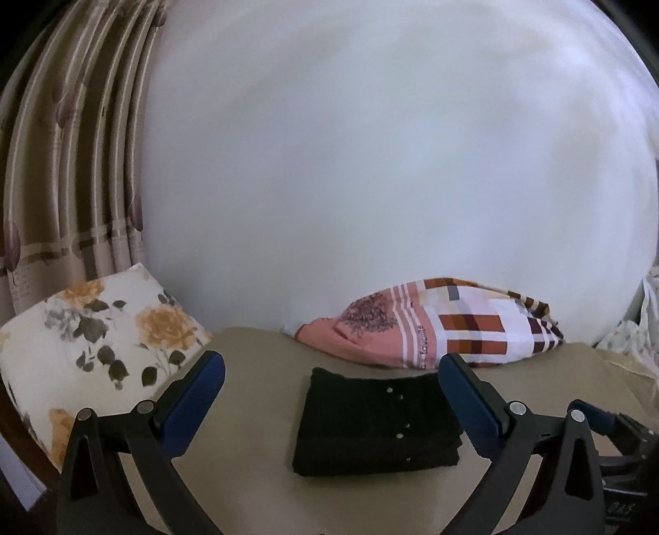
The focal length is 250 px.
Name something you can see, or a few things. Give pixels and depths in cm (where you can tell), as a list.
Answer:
- pale wall (371,165): 62.6 cm
- striped curtain (70,165)
- flowered pillow (99,342)

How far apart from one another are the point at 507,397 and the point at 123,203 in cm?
126.9

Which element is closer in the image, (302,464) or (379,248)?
(302,464)

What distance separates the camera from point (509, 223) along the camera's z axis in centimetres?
59.0

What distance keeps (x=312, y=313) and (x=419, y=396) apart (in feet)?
1.504

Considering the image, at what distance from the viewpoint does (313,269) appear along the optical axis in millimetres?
745

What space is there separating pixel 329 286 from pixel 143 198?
844mm

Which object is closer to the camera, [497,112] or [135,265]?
[497,112]

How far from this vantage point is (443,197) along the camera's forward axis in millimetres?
613

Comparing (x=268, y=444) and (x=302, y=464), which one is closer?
(x=302, y=464)

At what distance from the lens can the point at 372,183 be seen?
25.26 inches

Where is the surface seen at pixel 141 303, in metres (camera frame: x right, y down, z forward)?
(-0.523, 0.071, 0.555)

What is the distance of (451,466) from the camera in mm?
281

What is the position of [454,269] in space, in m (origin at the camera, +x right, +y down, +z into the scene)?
(0.353, -0.023, 0.664)

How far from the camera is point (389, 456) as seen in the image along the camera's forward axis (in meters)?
0.292

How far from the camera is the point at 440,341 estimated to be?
510mm

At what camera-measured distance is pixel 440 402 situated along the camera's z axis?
36.5 cm

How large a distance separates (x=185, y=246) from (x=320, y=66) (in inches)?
29.98
